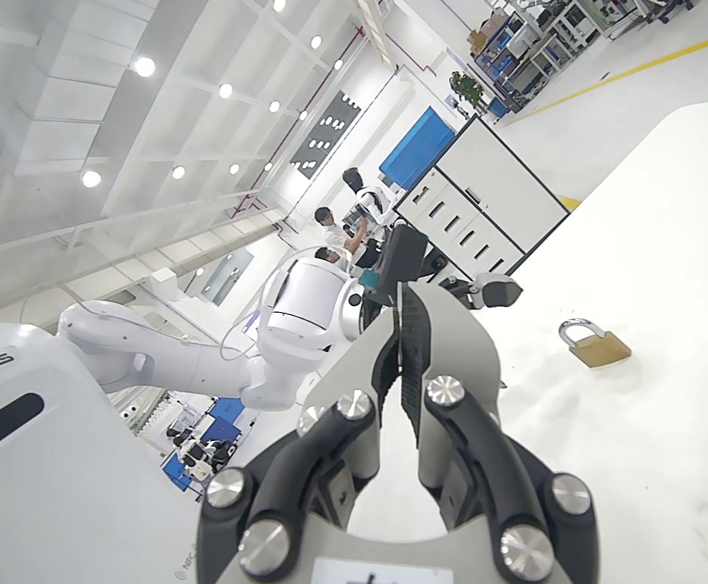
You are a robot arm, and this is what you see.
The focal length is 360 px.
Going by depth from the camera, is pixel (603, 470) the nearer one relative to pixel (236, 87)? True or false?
true
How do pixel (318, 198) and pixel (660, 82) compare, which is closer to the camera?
pixel (660, 82)
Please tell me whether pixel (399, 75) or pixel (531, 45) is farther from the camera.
pixel (399, 75)
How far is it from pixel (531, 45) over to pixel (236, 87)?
~4.39 metres
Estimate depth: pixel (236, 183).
~6.62 metres
